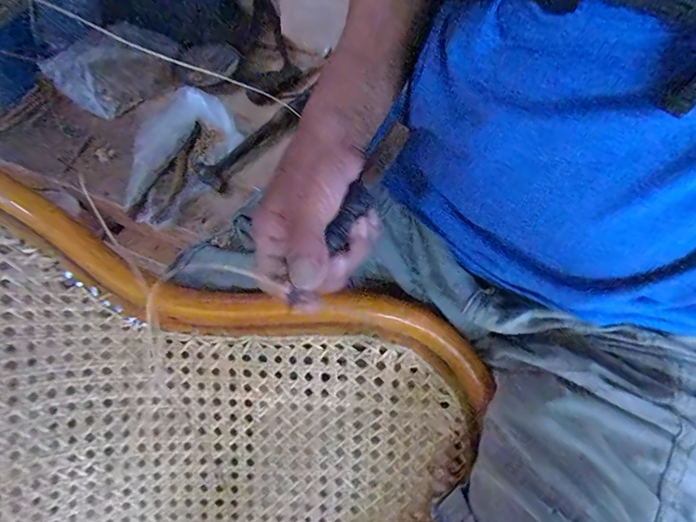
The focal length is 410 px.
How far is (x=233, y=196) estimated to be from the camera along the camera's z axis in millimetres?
509

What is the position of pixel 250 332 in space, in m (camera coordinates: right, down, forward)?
(-0.081, 0.059, 0.337)

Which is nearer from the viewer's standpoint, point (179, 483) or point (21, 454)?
point (21, 454)

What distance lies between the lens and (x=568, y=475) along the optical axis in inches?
9.77

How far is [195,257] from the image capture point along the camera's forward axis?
370mm

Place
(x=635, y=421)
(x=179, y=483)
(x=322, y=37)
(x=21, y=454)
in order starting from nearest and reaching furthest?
1. (x=635, y=421)
2. (x=21, y=454)
3. (x=179, y=483)
4. (x=322, y=37)

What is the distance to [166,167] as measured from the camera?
517 millimetres

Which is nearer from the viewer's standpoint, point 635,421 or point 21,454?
point 635,421

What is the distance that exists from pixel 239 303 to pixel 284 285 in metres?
0.085

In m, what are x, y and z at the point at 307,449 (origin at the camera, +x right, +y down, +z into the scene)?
(-0.034, 0.158, 0.339)

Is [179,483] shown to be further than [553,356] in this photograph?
Yes

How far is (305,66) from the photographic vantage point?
64.7 cm

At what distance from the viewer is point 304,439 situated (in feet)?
1.111

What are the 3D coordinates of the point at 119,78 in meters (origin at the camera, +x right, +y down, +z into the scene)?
(-0.328, -0.263, 0.583)

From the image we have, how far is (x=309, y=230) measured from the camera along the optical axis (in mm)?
260

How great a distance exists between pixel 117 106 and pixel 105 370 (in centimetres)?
45.0

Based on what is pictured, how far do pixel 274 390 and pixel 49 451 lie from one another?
17.6 centimetres

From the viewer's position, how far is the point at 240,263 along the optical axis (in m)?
0.354

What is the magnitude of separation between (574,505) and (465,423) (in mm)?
95

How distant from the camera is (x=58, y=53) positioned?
515 mm

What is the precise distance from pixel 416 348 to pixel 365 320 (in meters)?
0.046

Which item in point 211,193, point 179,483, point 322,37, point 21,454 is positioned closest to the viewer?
point 21,454

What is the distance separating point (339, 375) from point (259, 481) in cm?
11.7
